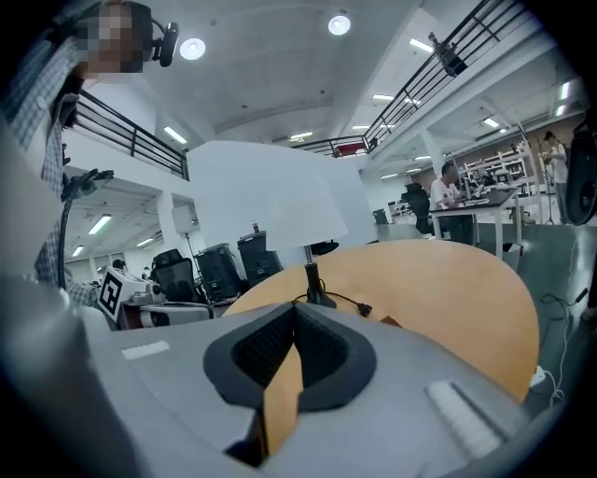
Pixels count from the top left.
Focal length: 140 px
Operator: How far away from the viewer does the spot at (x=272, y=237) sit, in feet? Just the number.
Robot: 1.0
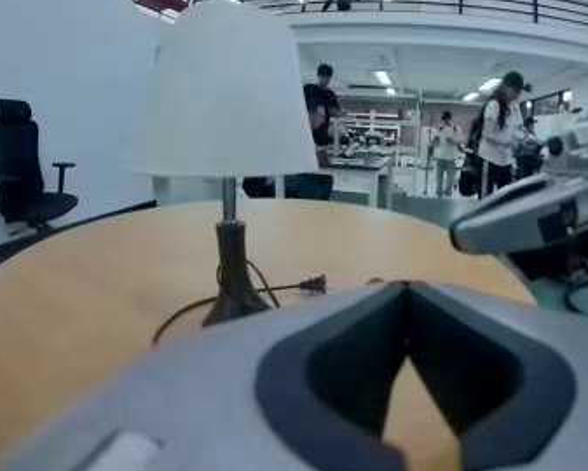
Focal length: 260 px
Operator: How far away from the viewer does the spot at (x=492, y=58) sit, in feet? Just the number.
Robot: 8.3
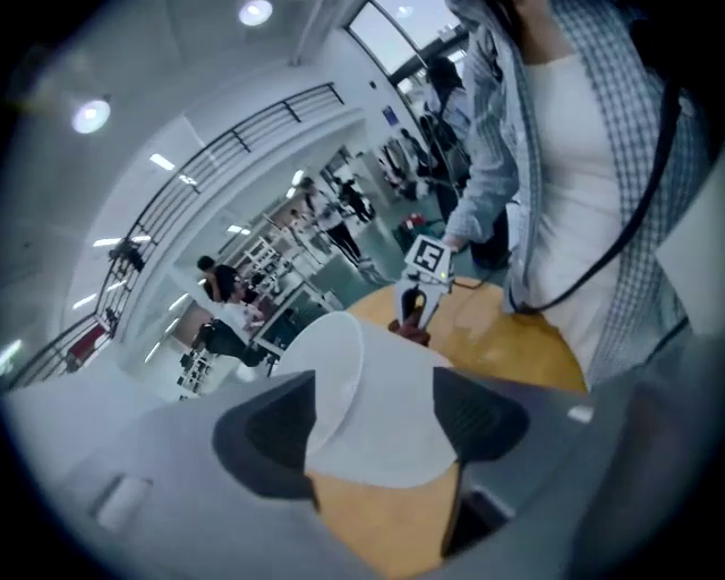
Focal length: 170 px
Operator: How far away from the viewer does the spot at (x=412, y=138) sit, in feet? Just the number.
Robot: 8.1
